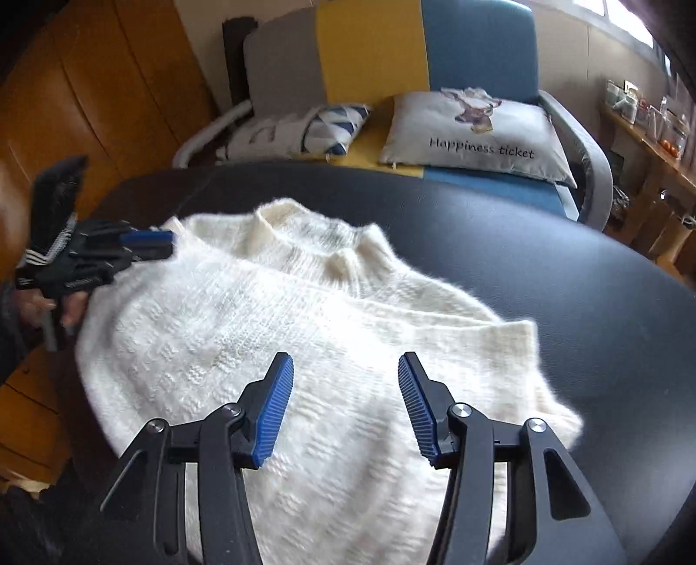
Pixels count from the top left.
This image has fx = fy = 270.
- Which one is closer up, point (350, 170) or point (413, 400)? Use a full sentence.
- Out of point (350, 170) and point (413, 400), closest to the camera is point (413, 400).
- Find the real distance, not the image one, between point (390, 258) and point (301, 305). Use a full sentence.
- Measured in 3D, the distance from point (390, 258) to point (301, 305) is 7.9 centimeters.
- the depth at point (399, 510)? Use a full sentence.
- Measured from the camera, point (399, 510) is 9.4 centimeters away.
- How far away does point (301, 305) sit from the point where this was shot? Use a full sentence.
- The range from the camera to point (301, 305) is 18.6 centimeters.
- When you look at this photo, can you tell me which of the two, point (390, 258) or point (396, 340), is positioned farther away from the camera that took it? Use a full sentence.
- Between point (390, 258) and point (396, 340), the object deeper in the scene is point (390, 258).
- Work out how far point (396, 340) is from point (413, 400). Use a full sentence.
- Taking depth into account, point (396, 340) and point (413, 400) are 7.0 centimeters apart.
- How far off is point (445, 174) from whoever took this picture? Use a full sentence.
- Judging by eye, point (445, 174) is 58.7 centimeters from the camera.
